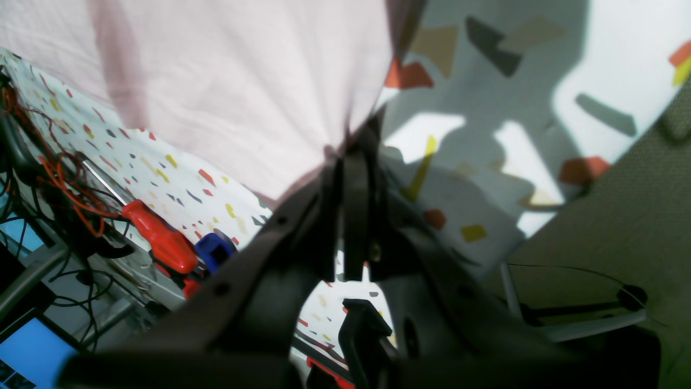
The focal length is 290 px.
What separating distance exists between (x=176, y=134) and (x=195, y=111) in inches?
1.41

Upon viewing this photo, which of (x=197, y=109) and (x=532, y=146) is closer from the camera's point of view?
(x=532, y=146)

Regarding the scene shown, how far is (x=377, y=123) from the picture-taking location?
0.115m

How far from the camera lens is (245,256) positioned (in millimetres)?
70

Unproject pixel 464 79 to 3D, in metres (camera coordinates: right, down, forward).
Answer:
(0.035, -0.037, 0.091)

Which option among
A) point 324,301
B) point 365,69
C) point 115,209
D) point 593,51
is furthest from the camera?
point 115,209

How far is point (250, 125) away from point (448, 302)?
0.134 metres

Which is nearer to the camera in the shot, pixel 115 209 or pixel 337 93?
pixel 337 93

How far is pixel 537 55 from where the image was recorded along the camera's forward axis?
7.8 cm

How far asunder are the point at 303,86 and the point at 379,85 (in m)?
0.035

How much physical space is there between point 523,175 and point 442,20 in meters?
0.057

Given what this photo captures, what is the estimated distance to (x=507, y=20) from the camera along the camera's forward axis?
76mm

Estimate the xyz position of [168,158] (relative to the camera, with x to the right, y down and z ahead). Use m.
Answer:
(-0.137, -0.029, 0.218)

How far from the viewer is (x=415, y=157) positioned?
11.5 centimetres

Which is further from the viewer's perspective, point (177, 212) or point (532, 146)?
point (177, 212)

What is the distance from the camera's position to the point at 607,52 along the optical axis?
0.233ft

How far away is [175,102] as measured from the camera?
171mm

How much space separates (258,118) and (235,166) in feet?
0.162

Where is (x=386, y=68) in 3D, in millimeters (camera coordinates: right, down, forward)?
(12, -44, 100)

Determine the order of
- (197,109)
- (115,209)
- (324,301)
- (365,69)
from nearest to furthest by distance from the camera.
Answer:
(365,69) < (197,109) < (324,301) < (115,209)

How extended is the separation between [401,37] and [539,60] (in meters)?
0.040

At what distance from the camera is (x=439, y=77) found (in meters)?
0.094

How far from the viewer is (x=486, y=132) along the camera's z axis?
3.82 inches
